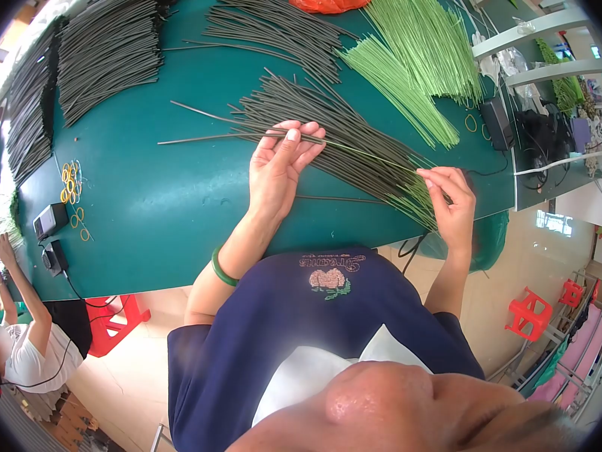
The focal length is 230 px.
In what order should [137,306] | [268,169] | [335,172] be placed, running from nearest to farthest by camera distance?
[268,169] < [335,172] < [137,306]

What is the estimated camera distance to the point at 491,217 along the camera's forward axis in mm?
619

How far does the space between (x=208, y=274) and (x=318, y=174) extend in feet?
0.808

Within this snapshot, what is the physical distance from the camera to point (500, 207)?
0.433 meters

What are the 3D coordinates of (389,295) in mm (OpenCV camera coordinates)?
(108, 85, 257)

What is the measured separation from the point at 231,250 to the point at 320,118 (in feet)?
0.811

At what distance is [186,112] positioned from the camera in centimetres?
33.1

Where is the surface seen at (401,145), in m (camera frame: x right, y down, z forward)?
(0.179, -0.143, 0.366)

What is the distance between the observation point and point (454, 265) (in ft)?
1.021

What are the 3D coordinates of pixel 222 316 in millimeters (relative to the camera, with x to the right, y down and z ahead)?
(-90, 104, 242)

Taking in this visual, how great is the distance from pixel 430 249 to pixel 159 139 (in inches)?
31.99

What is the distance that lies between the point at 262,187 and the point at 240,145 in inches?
4.56

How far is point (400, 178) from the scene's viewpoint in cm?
37.2

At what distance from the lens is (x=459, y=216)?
275mm

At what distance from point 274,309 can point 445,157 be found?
17.08 inches

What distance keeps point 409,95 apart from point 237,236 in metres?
0.405

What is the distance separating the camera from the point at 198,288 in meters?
0.338

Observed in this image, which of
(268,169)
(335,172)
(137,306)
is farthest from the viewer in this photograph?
(137,306)

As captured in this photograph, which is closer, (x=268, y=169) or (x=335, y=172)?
(x=268, y=169)

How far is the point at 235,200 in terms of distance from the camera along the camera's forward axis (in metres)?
0.375

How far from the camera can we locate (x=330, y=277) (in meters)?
0.278
